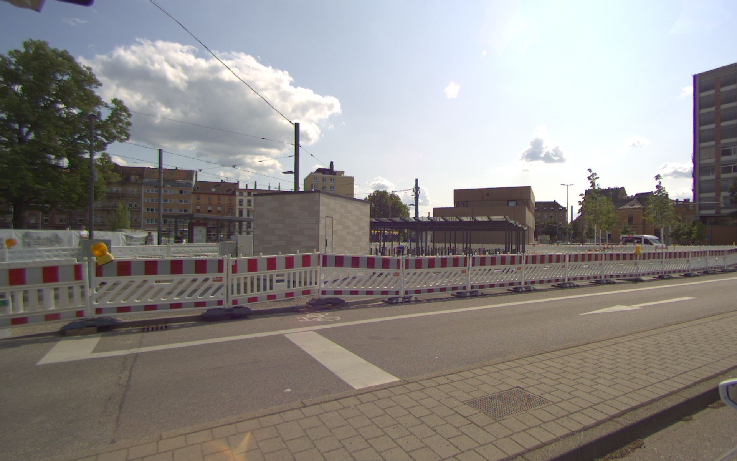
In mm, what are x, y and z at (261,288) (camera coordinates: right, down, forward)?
(-3460, 1669, 11925)

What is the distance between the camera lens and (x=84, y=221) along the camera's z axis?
1050 centimetres

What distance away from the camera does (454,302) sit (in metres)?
8.90

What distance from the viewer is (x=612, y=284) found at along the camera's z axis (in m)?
11.9

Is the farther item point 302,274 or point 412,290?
point 302,274

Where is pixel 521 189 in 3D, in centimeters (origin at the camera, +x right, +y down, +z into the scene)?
(1778, -490, 4462)

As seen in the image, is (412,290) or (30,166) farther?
(30,166)

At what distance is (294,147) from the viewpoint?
19.3m

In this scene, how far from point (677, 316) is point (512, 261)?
4612 mm

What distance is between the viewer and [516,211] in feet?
119

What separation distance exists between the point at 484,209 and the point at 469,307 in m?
31.2

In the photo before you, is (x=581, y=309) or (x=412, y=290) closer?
(x=581, y=309)

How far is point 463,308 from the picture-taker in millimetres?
7991

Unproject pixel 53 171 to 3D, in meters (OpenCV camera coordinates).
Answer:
(-31.41, -5.84, 37.37)

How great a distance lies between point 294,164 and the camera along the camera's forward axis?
63.3 ft

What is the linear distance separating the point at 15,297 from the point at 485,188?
4411 centimetres

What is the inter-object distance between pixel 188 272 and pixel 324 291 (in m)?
2.82

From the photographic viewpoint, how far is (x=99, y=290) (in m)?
10.3

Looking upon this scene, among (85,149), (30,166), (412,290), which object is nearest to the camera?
(412,290)

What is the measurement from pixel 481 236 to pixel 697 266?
20.6 metres

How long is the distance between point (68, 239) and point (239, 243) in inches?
891

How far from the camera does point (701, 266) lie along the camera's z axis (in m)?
17.7

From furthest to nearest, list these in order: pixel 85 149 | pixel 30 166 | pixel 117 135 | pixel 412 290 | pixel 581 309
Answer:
pixel 117 135, pixel 30 166, pixel 85 149, pixel 412 290, pixel 581 309
